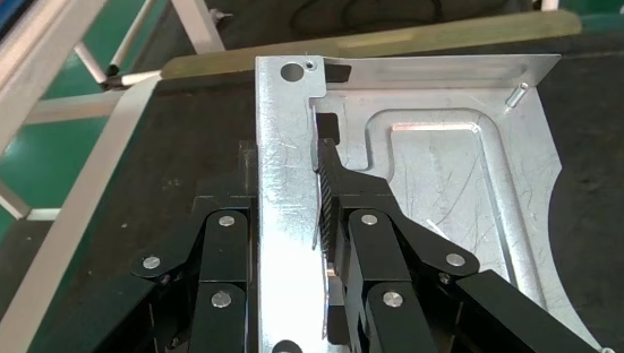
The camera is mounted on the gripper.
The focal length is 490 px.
**distance from the spot at pixel (184, 165) to the spot at pixel (394, 134) in millimetres?**
335

**Give me the depth of the spot at pixel (394, 134). Give it in millimetres.**
206

**Estimate the real-world distance between the spot at pixel (131, 170) and the spot at pixel (284, 112). Give it in millimetres.**
399

**What is the depth value of the spot at pixel (184, 165) in millimetres?**
497

**Is the spot at pixel (131, 170) less than 1000 mm out from the lens? (yes/no)**
Yes

**Give the depth of the spot at pixel (140, 33) relative to the camera. Give it in millimetres.**
1522

**How much further from the camera does the spot at pixel (515, 215) appear to be than the spot at pixel (207, 198) in millimetres?**
63

